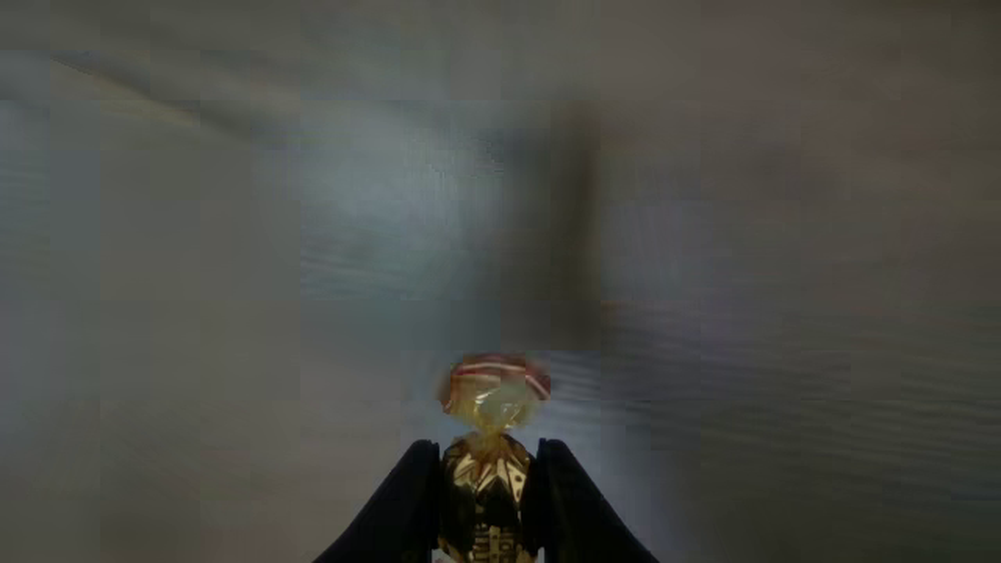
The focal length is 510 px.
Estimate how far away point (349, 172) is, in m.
0.17
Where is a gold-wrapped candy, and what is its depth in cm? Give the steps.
Pixel: (495, 393)
Endpoints: (444, 458), (531, 459)
Span in pixels = √((531 − 444)² + (459 − 458)²) = 87 px
Real span ≈ 1.5 cm
Distance = focal length × real span ÷ span in pixels = 510 × 1.5 ÷ 87 = 8.8 cm
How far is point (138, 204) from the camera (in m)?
0.18
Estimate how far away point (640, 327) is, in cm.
17.3
